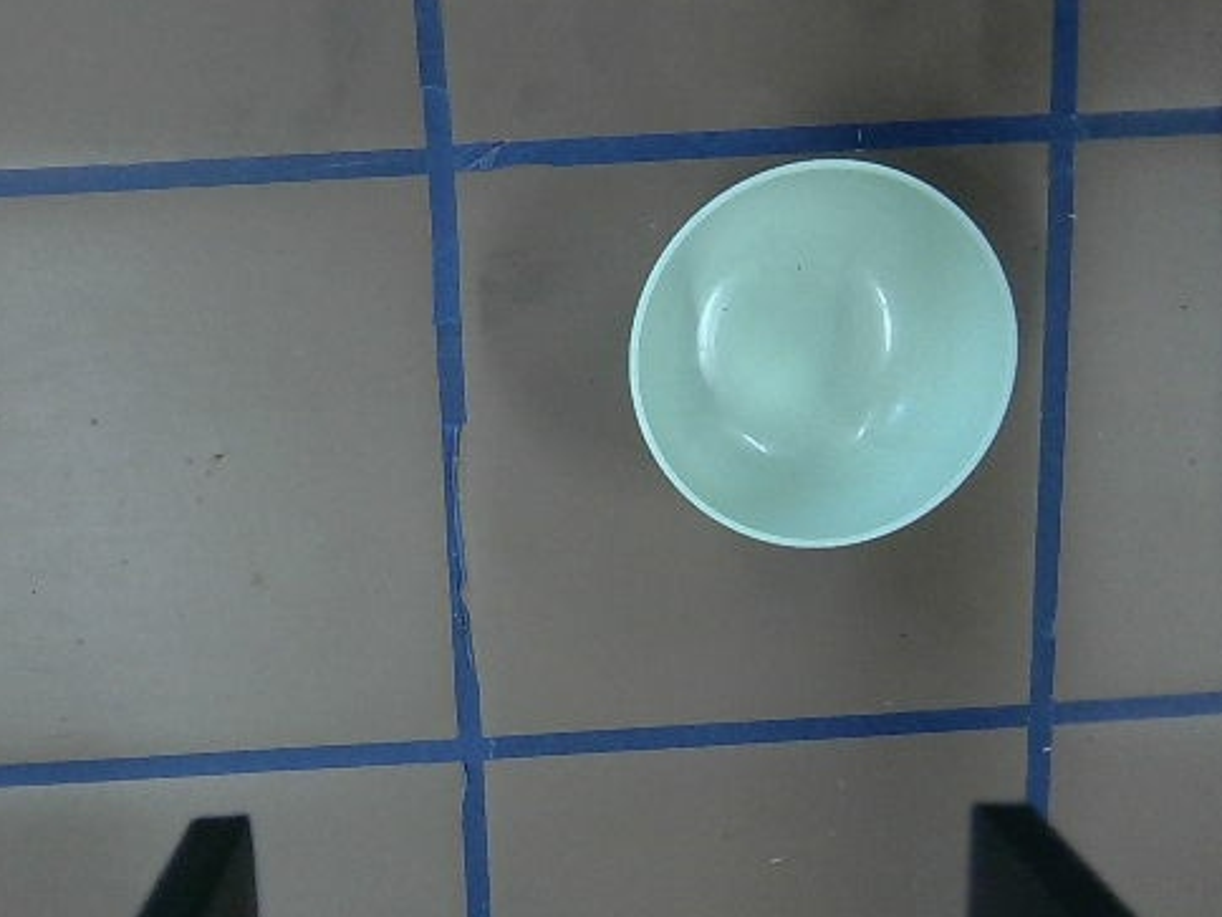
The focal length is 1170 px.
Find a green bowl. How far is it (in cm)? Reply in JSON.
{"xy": [824, 334], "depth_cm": 45.7}
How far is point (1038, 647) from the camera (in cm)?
48.8
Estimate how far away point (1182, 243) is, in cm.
45.9
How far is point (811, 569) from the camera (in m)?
0.480
